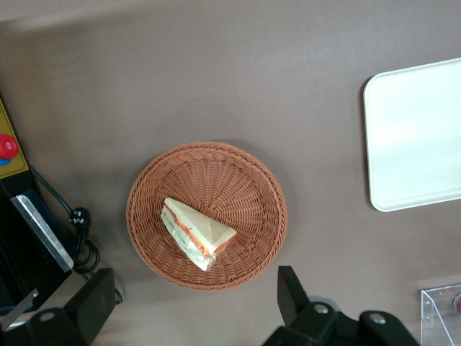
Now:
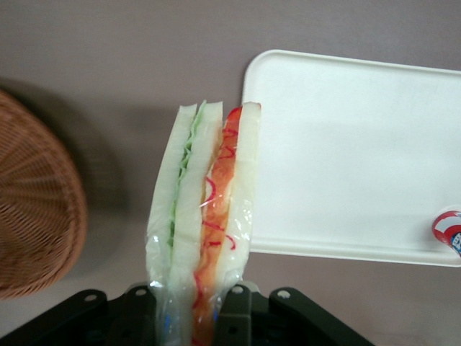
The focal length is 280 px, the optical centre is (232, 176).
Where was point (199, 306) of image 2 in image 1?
out of view
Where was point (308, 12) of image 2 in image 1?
[396, 44]
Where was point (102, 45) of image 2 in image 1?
[271, 101]
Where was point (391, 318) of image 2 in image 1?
out of view
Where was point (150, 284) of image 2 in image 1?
on the gripper
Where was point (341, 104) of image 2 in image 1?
[430, 92]
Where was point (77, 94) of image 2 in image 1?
[258, 135]
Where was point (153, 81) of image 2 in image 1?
[305, 113]
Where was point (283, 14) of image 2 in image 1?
[380, 49]
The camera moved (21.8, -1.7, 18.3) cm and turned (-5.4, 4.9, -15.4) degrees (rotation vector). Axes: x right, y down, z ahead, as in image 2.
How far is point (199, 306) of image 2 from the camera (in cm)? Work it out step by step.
Same point in image 1: out of view, so can't triangulate
Depth by eye ≈ 10.9 cm
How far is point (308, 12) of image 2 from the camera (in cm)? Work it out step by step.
Same point in image 1: (396, 44)
Lens distortion: small
Without the rotation = (396, 44) rotated by (5.4, -4.9, 15.4) degrees = (403, 64)
Parallax in x = 403 − 308 = 95 px
Pixels from centre = 403 − 232 = 171 px
Depth = (focal length × move right − pixels from centre × move ahead) / parallax = (280 × 21.8 − 171 × 18.3) / 95 = (6104 − 3129.3) / 95 = 2974.7 / 95 = 31.3 cm
